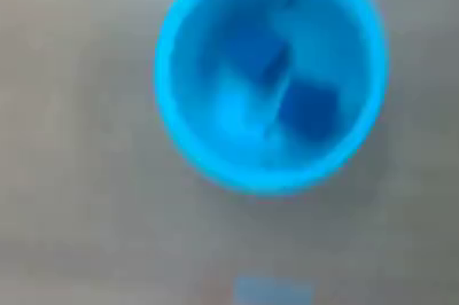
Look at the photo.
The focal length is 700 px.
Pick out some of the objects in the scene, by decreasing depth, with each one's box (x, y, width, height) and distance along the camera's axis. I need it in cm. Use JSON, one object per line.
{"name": "blue cube", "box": [224, 22, 64, 64], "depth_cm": 36.1}
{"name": "blue cube", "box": [278, 77, 61, 64], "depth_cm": 35.9}

